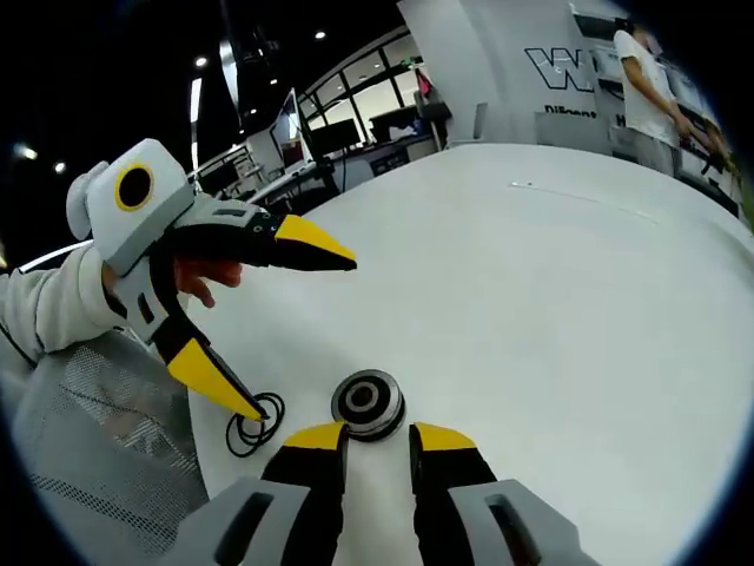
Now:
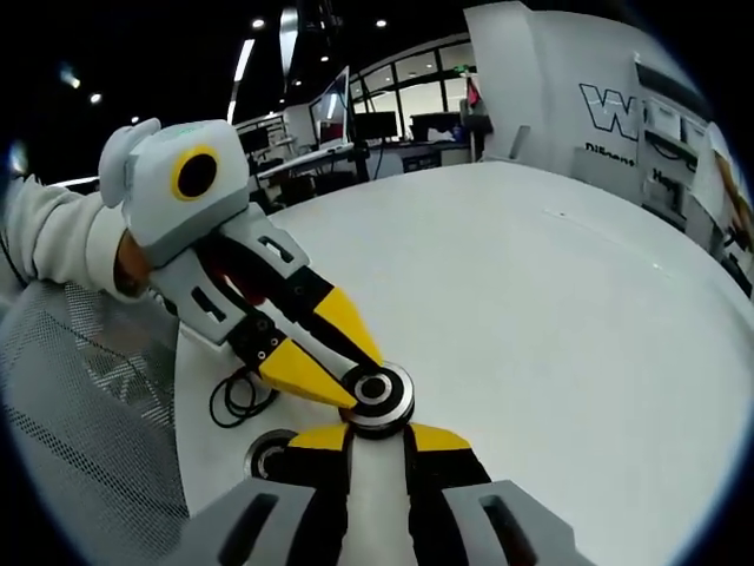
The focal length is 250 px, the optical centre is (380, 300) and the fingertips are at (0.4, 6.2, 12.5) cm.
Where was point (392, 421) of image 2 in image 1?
[384, 424]
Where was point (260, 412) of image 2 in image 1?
[271, 436]
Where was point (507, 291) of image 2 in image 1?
[482, 275]
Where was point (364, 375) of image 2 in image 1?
[353, 385]
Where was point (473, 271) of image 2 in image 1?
[446, 263]
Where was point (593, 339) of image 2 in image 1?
[577, 303]
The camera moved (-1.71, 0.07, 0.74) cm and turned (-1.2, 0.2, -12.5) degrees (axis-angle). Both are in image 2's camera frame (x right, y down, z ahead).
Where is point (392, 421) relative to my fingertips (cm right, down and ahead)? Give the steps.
Match in image 1: (384, 424)
Lens distortion: small
Without the rotation = (384, 424) rotated by (1.2, -0.2, 12.5) degrees = (357, 415)
Parallax in x = 357 − 392 = -35 px
Pixels from centre = 357 − 380 = -23 px
Depth = (focal length × move right − pixels from centre × move ahead) ÷ parallax = (250 × (-1.71) − (-23) × 0.74) ÷ (-35) = (-427.5 − (-17.02)) ÷ (-35) = -410.48 ÷ (-35) = 11.7 cm
Right of the camera ≈ 0.6 cm
Down from the camera ≈ 6.2 cm
Offset = (right, down, depth) − fingertips = (0.6, 6.2, 11.7) − (0.4, 6.2, 12.5) = (0.2, 0.0, -0.8) cm
Would the fingertips close on that exact spot? yes
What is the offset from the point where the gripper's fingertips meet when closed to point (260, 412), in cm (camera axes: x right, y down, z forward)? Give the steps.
Match in image 1: (271, 436)
Lens distortion: too large to triangulate
Estimated depth ≈ 13.9 cm
Right of the camera ≈ -7.8 cm
Down from the camera ≈ 7.3 cm
Offset = (right, down, depth) − fingertips = (-7.8, 7.3, 13.9) − (0.4, 6.2, 12.5) = (-8.2, 1.1, 1.4) cm
Would the fingertips close on that exact spot? no
